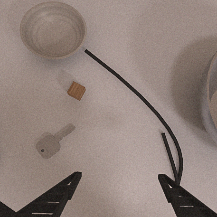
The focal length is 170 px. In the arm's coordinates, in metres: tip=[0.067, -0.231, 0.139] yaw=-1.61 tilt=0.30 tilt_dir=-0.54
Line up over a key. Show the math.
Key: pixel (51, 143)
Spot straight below the gripper: (108, 158)
Gap right in the picture: about -0.080 m
Gap up in the picture: about 0.020 m
Picture right, in the arm's axes = (cos(yaw), sin(yaw)) = (cos(-1.61), sin(-1.61)) = (-0.039, -0.999)
Picture up, in the arm's axes = (-sin(yaw), cos(yaw)) = (0.999, -0.039)
Move = gap right * picture right + gap up * picture up = -0.080 * (-0.039, -0.999) + 0.020 * (0.999, -0.039) = (0.023, 0.079) m
Target = tip + move = (0.067, -0.231) + (0.023, 0.079) = (0.090, -0.152) m
Distance to move = sqrt(0.023^2 + 0.079^2) = 0.082 m
Lined up to begin with (within 0.02 m)? 0.082 >= 0.02, so no
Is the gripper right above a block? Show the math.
Block: pixel (76, 90)
Spot straight below the gripper: (108, 158)
Gap right in the picture: about -0.050 m
Gap up in the picture: about 0.094 m
Picture right, in the arm's axes = (cos(yaw), sin(yaw)) = (cos(-1.61), sin(-1.61)) = (-0.039, -0.999)
Picture up, in the arm's axes = (-sin(yaw), cos(yaw)) = (0.999, -0.039)
Move = gap right * picture right + gap up * picture up = -0.050 * (-0.039, -0.999) + 0.094 * (0.999, -0.039) = (0.096, 0.046) m
Target = tip + move = (0.067, -0.231) + (0.096, 0.046) = (0.163, -0.185) m
Distance to move = sqrt(0.096^2 + 0.046^2) = 0.106 m
Lined up (within 0.02 m)? 0.106 >= 0.02, so no
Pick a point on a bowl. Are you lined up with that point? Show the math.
Bowl: pixel (53, 30)
Spot straight below the gripper: (108, 158)
Gap right in the picture: about -0.094 m
Gap up in the picture: about 0.194 m
Picture right, in the arm's axes = (cos(yaw), sin(yaw)) = (cos(-1.61), sin(-1.61)) = (-0.039, -0.999)
Picture up, in the arm's axes = (-sin(yaw), cos(yaw)) = (0.999, -0.039)
Move = gap right * picture right + gap up * picture up = -0.094 * (-0.039, -0.999) + 0.194 * (0.999, -0.039) = (0.197, 0.086) m
Target = tip + move = (0.067, -0.231) + (0.197, 0.086) = (0.264, -0.145) m
Distance to move = sqrt(0.197^2 + 0.086^2) = 0.215 m
Lined up (within 0.02 m)? 0.215 >= 0.02, so no
